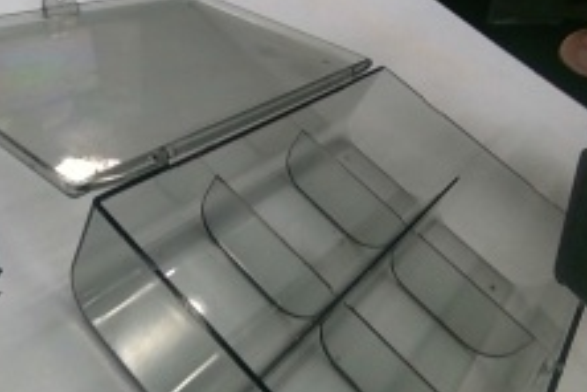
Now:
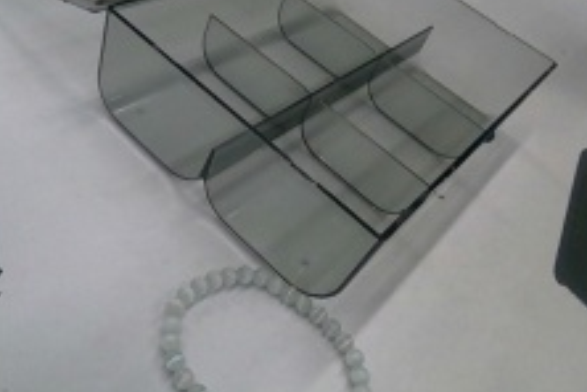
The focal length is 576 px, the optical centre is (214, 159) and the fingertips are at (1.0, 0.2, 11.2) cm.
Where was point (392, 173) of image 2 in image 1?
out of view
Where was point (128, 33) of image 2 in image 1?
[115, 238]
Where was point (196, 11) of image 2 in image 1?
[198, 170]
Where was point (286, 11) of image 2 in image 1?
[295, 154]
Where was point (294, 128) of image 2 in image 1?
[312, 330]
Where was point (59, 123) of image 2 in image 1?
[16, 333]
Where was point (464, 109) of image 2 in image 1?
[487, 280]
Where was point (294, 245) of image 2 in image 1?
out of view
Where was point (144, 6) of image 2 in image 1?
[136, 187]
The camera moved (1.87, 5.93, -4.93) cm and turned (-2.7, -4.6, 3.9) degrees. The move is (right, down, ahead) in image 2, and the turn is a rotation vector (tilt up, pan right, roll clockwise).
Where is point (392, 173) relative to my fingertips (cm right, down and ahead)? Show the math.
In image 1: out of view, so can't triangulate
Depth by eye ≈ 25.3 cm
Right of the camera = (x − centre x) × depth / focal length = (392 − 214) × 25.3 / 576 = 7.8 cm
Down from the camera = (y − centre y) × depth / focal length = (173 − 159) × 25.3 / 576 = 0.6 cm
Offset = (right, down, depth) − fingertips = (7.8, 0.6, 25.3) − (1.0, 0.2, 11.2) = (6.8, 0.4, 14.1) cm
Would closing now pinch that exact spot? no
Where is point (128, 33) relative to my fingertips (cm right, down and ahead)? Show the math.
In image 1: (115, 238)
Lens distortion: small
With the camera's turn undone = (115, 238) rotated by (2.7, 4.6, -3.9) degrees = (167, 215)
Disparity in y = 215 − 33 = 182 px
Pixels from centre = 215 − 159 = 56 px
Depth = (focal length × move down − pixels from centre × move ahead) / disparity = (576 × 5.93 − 56 × (-4.93)) / 182 = (3415.68 − (-276.08)) / 182 = 3691.76 / 182 = 20.3 cm
Right of the camera = (x − centre x) × depth / focal length = (128 − 214) × 20.3 / 576 = -3.0 cm
Down from the camera = (y − centre y) × depth / focal length = (33 − 159) × 20.3 / 576 = -4.4 cm
Offset = (right, down, depth) − fingertips = (-3.0, -4.4, 20.3) − (1.0, 0.2, 11.2) = (-4.0, -4.6, 9.1) cm
Would closing now pinch that exact spot? no
